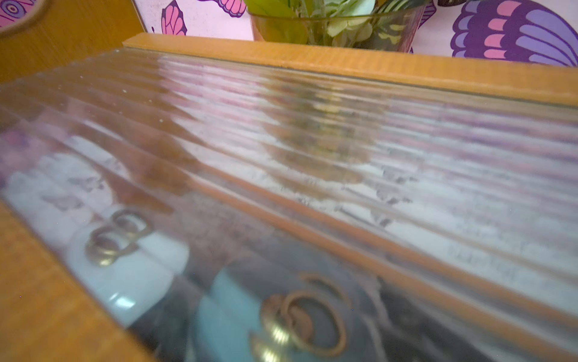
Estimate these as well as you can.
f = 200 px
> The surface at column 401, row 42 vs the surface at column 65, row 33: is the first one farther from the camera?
Yes
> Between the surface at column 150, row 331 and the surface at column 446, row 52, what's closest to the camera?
The surface at column 150, row 331
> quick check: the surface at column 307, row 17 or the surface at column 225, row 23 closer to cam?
The surface at column 307, row 17
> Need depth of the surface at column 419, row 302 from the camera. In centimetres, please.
5.0 centimetres
